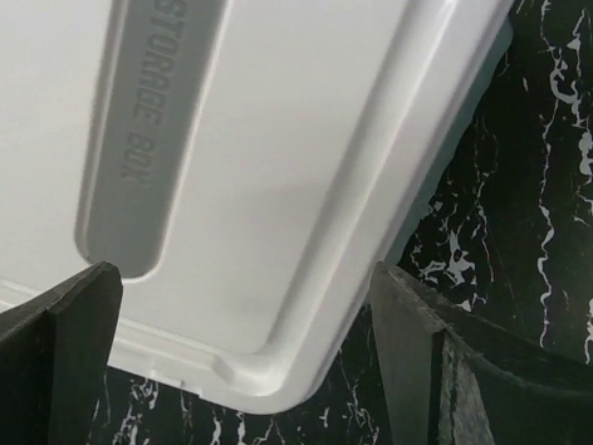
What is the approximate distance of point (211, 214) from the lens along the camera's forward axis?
0.704 ft

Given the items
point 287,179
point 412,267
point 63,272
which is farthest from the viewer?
point 412,267

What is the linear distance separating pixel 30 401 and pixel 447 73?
153 mm

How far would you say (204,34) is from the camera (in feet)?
0.604

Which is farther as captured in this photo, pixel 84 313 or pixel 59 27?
pixel 59 27

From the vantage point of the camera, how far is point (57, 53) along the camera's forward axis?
189 millimetres

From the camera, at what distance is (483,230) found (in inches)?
16.00

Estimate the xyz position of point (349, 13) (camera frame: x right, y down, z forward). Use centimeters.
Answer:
(1.7, -6.8, 17.6)

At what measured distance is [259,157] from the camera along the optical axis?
202 millimetres

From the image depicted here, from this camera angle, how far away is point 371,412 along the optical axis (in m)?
0.447

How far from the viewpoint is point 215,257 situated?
0.735ft

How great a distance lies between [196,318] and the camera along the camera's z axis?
24.2 centimetres

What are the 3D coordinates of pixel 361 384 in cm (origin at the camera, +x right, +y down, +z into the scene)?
(5.3, 13.3, 45.6)

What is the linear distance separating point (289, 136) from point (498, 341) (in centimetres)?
12.3

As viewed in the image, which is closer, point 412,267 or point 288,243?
point 288,243

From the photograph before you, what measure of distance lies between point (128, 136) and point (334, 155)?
0.078m

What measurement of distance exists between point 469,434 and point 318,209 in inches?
5.35

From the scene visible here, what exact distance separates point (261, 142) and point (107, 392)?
0.571m

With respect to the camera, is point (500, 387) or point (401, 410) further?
point (401, 410)

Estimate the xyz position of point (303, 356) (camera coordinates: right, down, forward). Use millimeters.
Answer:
(3, 59, 244)

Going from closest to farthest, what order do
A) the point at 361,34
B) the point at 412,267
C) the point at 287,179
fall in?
the point at 361,34, the point at 287,179, the point at 412,267

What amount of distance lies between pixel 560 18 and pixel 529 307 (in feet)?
0.670

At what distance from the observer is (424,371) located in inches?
3.99
